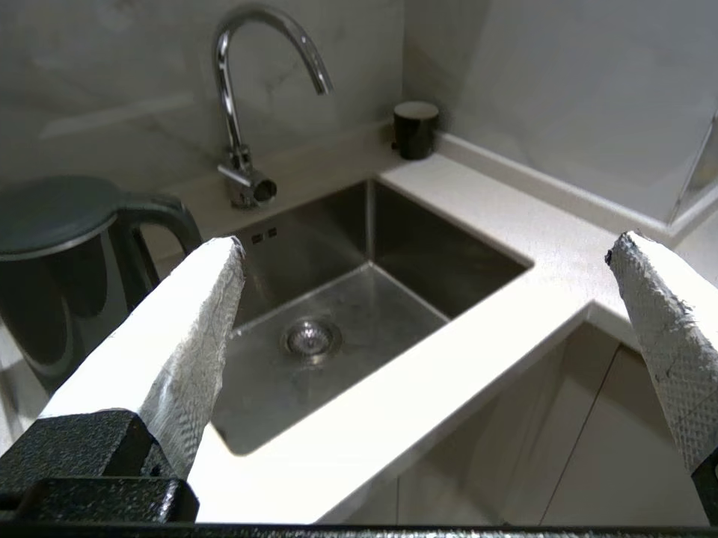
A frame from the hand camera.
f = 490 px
the spot at pixel column 66, row 115 further than 36 centimetres from cam
=> yes
the spot at pixel column 469, row 425 further than 100 centimetres from cam
=> no
the spot at pixel column 344, row 29 further than 40 centimetres from cam
=> yes
the spot at pixel column 525, row 133 further than 60 centimetres from cam
=> yes
the spot at pixel column 420, row 393 further than 80 centimetres from cam
=> no
